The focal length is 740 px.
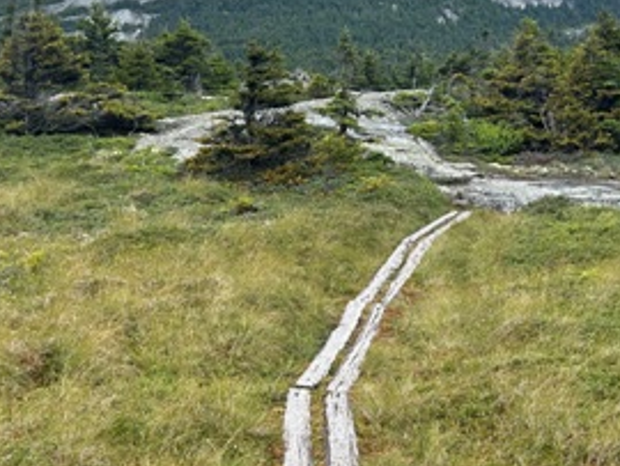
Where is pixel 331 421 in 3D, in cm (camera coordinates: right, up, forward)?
(27, -222, 868)

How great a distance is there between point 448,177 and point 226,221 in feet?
44.9

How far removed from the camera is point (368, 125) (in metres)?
44.2

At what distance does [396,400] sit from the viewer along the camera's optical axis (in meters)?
9.24

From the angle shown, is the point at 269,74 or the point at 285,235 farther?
the point at 269,74

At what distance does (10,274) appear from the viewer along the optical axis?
1396cm

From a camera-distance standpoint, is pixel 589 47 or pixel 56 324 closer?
pixel 56 324

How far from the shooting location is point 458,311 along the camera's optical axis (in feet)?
43.7

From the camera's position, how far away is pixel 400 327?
12.7 metres

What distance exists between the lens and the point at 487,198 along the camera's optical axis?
27.6 m

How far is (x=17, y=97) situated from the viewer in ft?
125

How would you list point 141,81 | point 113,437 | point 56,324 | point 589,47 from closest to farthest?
point 113,437, point 56,324, point 589,47, point 141,81

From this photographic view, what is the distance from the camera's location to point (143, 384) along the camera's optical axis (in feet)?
30.3

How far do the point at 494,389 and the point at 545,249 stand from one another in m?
9.43

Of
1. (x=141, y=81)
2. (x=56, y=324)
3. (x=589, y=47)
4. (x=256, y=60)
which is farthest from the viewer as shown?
(x=141, y=81)

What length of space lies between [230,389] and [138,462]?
2.15 m

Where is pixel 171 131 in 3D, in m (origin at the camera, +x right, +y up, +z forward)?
(-6.99, 5.12, 37.68)

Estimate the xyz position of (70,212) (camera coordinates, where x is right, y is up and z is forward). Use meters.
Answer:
(-6.85, 0.59, 21.43)

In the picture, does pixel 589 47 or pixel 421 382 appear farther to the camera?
pixel 589 47

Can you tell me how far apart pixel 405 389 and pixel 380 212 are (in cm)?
1335

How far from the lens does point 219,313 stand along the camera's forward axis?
469 inches

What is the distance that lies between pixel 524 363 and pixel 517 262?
7.33m

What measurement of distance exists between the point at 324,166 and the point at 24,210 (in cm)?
1195
